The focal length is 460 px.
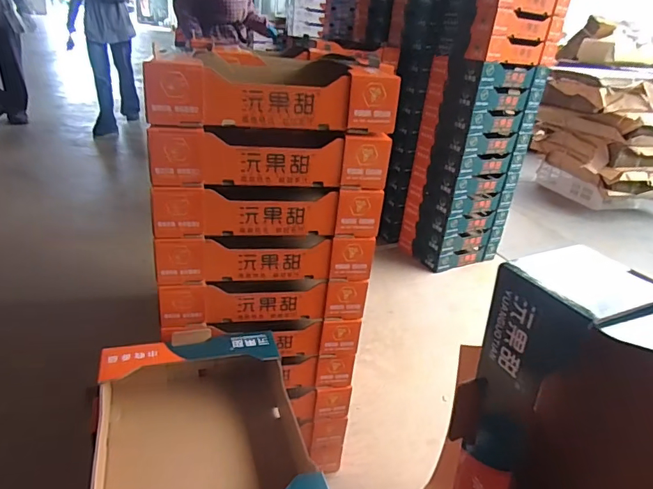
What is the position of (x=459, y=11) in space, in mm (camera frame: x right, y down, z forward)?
(491, -862, 1691)

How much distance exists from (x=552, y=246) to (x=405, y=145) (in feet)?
3.179

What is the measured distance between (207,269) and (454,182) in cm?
133.7

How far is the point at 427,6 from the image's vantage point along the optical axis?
1.786 metres

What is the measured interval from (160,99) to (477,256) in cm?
182.7

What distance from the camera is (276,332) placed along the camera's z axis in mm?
914

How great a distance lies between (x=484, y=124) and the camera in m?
1.787

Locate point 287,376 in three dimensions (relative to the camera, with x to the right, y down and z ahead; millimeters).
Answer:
(-84, 281, 974)

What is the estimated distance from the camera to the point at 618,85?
233.6 cm

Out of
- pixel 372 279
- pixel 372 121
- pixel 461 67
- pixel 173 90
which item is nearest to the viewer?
pixel 173 90

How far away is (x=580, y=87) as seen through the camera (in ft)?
8.058

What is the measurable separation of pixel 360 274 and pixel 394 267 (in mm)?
1281

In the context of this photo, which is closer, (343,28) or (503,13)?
(503,13)

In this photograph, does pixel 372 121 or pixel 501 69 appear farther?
pixel 501 69

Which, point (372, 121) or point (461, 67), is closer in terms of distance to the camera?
point (372, 121)

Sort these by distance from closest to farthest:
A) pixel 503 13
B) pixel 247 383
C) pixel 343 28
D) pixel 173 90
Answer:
pixel 173 90
pixel 247 383
pixel 503 13
pixel 343 28

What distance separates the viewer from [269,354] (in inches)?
31.77

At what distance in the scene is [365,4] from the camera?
214.2 cm

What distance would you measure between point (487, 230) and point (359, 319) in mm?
1436

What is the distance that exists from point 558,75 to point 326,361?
91.19 inches

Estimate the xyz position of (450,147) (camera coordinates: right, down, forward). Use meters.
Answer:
(0.499, -0.391, 1.845)

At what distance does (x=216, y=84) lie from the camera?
2.210 ft

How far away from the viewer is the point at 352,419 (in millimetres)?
1311
